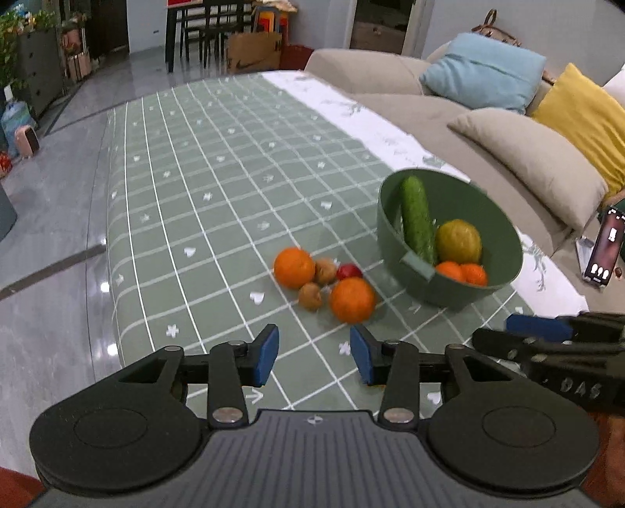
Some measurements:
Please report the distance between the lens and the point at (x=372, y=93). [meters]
0.810m
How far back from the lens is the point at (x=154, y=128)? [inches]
20.9in
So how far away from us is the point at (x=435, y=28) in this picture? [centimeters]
114.0cm
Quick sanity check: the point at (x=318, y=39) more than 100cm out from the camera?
Yes
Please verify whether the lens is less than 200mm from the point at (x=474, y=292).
No
